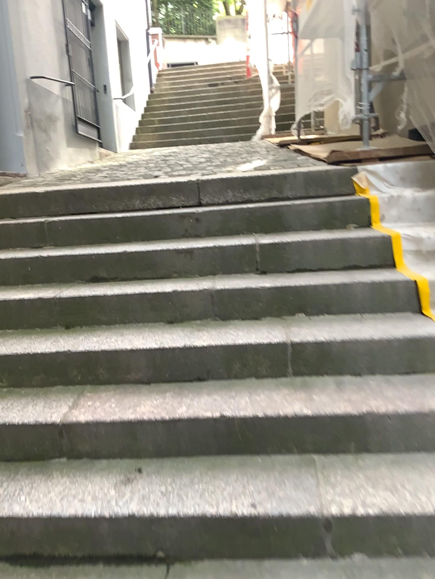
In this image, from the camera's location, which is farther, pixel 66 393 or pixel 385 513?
pixel 66 393

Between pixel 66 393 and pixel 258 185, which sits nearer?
pixel 66 393

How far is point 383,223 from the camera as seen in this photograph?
2604 mm

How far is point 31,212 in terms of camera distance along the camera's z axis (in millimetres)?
3035

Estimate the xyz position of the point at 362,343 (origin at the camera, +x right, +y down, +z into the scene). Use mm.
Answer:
(594, 247, 1962)

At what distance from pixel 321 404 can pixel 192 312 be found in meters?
0.78

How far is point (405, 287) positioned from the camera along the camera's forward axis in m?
2.16

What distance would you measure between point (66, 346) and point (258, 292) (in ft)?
2.93

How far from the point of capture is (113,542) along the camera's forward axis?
1449mm

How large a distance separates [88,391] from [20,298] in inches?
30.0

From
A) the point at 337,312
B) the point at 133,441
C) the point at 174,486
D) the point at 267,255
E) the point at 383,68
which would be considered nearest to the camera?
the point at 174,486

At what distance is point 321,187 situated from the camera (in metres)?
2.95

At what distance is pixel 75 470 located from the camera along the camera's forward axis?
170cm

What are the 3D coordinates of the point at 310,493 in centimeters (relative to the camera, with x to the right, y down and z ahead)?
(29, 66, 151)

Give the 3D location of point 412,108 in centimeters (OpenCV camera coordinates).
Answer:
(112, -100, 276)

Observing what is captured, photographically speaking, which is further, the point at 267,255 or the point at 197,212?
the point at 197,212

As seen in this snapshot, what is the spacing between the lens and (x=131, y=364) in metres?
2.00

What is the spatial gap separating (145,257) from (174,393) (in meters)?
0.94

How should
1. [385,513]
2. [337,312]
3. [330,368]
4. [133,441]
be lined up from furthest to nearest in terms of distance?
[337,312], [330,368], [133,441], [385,513]

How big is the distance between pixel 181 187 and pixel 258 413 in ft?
5.64

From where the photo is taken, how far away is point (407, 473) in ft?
5.18

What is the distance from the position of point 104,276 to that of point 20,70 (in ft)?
9.86

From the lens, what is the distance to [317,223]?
2727 mm
